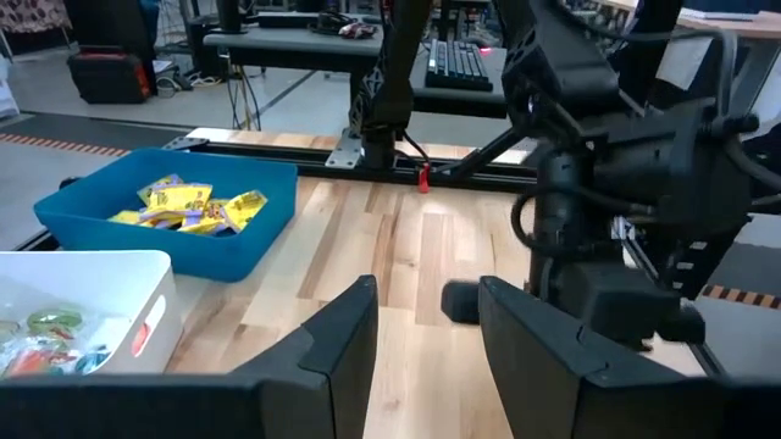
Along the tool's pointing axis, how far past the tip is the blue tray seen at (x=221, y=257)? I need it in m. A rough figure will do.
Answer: about 0.29 m
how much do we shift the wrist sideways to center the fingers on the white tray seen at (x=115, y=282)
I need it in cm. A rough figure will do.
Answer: 27 cm left
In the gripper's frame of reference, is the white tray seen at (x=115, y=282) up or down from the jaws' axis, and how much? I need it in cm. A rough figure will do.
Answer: 12 cm down
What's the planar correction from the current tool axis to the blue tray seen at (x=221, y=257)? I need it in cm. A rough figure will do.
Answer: 20 cm left; 12 cm down
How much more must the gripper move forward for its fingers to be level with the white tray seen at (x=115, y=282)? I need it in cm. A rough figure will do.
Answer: about 23 cm
